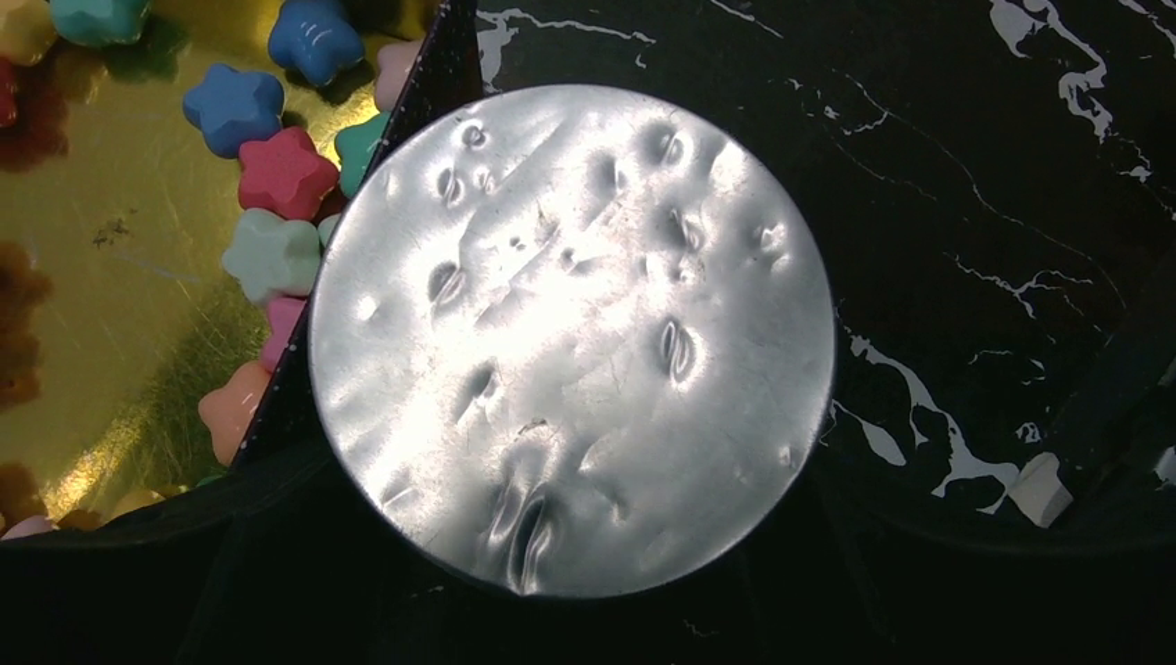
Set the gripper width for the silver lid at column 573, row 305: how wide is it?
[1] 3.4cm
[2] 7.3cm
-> [2] 7.3cm
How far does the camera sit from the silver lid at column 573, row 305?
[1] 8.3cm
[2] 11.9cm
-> [1] 8.3cm
